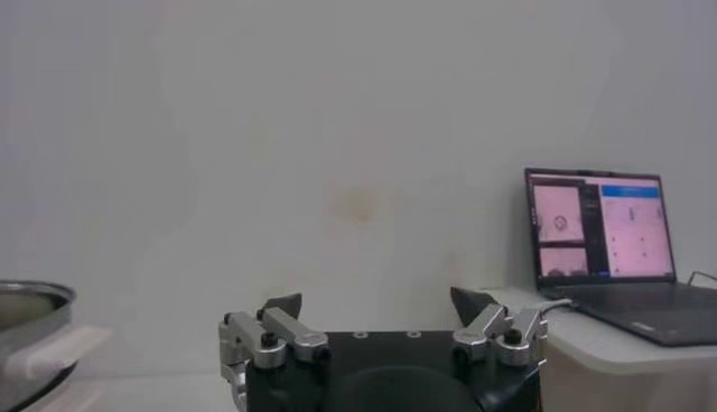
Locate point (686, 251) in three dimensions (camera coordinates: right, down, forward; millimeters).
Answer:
(761, 96, 867)

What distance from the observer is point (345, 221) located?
723mm

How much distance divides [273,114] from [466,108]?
387mm

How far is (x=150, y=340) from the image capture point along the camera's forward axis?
26.25 inches

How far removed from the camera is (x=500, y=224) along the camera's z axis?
781mm

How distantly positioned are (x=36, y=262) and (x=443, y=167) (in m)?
0.754

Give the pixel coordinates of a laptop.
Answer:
[605,242]

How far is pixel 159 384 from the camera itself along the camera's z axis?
629 mm

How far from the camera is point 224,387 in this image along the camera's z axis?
2.042 ft

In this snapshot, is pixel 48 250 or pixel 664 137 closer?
pixel 48 250

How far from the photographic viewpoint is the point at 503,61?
775 mm

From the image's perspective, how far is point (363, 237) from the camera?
0.730 m

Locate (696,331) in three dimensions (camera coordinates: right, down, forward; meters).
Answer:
(0.449, 0.164, 0.497)

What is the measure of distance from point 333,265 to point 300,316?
0.115 meters

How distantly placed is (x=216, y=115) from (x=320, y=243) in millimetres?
303

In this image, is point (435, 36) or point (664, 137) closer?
point (435, 36)

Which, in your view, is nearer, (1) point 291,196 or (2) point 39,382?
(2) point 39,382

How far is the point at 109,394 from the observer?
0.595 meters
